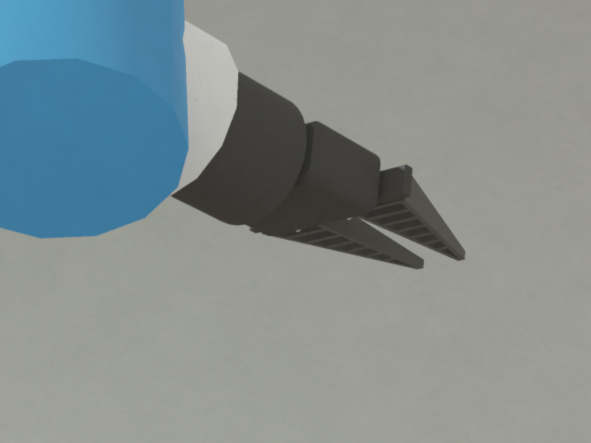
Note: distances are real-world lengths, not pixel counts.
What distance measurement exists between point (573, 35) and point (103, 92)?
7.078ft

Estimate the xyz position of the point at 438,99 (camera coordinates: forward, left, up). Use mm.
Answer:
(2739, -211, 180)

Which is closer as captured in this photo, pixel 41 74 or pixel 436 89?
pixel 41 74

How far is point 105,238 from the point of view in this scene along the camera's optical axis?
2.543 metres

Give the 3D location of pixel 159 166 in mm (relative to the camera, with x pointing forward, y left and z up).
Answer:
(788, 58, 23)

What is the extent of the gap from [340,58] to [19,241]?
0.582 meters

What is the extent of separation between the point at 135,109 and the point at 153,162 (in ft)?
0.105

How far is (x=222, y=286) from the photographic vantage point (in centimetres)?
248.9

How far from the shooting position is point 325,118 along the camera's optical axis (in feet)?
8.881

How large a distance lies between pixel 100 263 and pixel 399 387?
0.447 metres

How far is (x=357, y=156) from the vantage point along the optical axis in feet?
2.961

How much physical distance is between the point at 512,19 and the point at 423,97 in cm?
22.6

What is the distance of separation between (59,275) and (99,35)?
1.765m

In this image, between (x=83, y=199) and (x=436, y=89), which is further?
(x=436, y=89)

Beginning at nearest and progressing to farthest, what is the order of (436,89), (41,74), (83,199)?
(41,74), (83,199), (436,89)

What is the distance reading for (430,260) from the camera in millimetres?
2528

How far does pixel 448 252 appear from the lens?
3.234 feet

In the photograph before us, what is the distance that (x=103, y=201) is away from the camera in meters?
0.803

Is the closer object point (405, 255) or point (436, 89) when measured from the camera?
point (405, 255)

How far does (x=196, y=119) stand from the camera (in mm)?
822

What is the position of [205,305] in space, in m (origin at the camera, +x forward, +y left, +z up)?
(2.467, 0.119, -0.111)

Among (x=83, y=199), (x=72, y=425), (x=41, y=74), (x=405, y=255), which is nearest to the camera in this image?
(x=41, y=74)

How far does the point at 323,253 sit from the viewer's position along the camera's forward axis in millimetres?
2532
